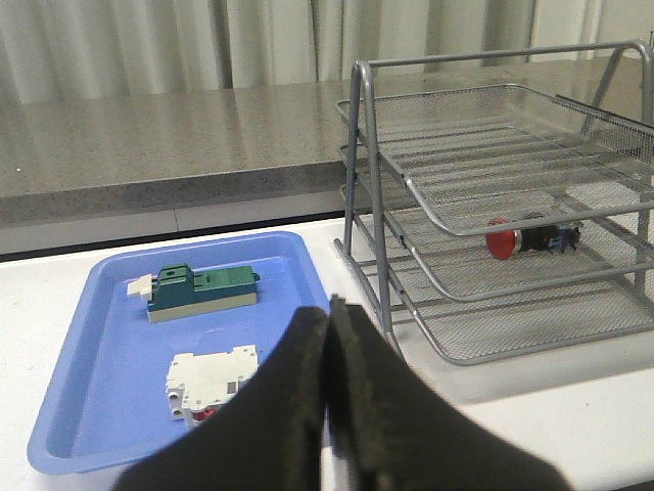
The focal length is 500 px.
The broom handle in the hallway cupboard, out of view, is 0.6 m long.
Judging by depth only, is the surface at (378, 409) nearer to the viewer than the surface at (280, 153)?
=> yes
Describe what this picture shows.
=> A blue tray holding a green object and a white object sits on a white surface beside a tiered wire mesh rack that has a red and black item on it.
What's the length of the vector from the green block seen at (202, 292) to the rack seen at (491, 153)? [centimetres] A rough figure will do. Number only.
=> 36
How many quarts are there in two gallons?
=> 8 quarts
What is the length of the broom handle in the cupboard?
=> 0.6 m
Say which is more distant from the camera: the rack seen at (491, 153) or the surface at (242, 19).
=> surface at (242, 19)
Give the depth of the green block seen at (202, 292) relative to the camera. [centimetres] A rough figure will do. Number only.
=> 56
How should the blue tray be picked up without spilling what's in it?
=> Hold it by opposite edges and keep it level while lifting.
